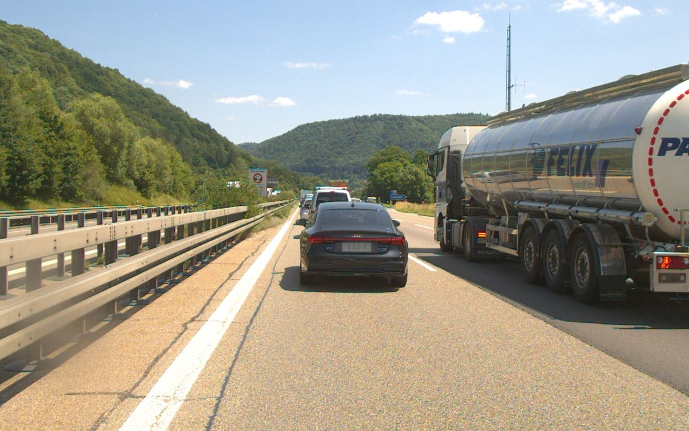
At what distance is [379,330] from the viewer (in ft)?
29.0

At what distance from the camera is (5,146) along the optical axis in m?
57.7

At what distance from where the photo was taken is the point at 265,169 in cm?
5685

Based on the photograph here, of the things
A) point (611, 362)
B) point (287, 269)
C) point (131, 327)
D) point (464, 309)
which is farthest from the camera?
point (287, 269)

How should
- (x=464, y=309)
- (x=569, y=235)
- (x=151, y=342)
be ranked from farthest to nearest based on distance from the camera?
(x=569, y=235) → (x=464, y=309) → (x=151, y=342)

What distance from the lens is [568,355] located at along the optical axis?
7584 mm

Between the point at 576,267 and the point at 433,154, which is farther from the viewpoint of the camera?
the point at 433,154

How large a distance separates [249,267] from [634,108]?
28.4 ft

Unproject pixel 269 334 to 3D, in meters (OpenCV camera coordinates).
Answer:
(-0.83, 1.27, 8.49)

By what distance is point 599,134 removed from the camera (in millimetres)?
11401

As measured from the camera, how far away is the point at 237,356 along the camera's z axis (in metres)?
7.29

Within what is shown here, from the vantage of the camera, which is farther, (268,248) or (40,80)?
(40,80)

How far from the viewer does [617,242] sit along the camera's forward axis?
35.1 ft

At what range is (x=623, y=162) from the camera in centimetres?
1056

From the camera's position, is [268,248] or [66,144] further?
[66,144]

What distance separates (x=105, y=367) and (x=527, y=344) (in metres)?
4.26

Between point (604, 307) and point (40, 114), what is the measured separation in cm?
7516

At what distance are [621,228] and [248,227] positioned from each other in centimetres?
1618

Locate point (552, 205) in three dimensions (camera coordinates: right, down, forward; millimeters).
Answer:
(3708, -172, 13638)

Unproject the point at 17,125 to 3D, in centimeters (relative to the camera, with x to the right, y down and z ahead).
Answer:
(-2603, -680, 5961)

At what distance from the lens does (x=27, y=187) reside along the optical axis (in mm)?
61444

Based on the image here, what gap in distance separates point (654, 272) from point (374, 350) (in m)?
5.50

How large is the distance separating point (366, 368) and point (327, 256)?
5230mm
